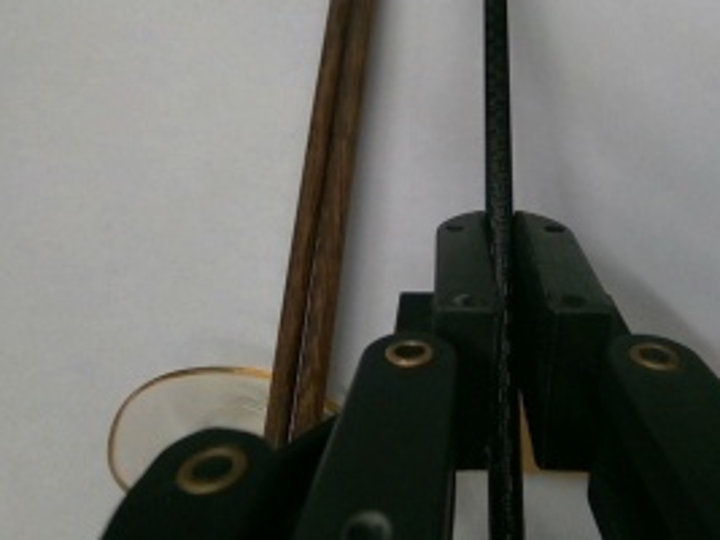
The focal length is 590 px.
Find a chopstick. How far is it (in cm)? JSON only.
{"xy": [295, 411], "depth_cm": 11.6}
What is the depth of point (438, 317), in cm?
7.5
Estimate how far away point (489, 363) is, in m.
0.08
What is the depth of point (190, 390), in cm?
12.5
